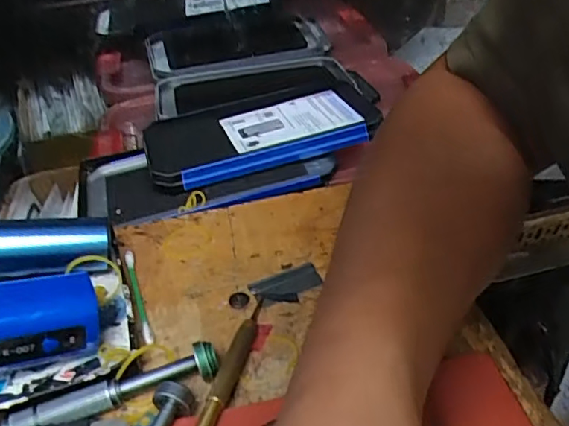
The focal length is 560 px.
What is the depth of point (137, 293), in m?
0.295
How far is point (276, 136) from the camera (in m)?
0.425
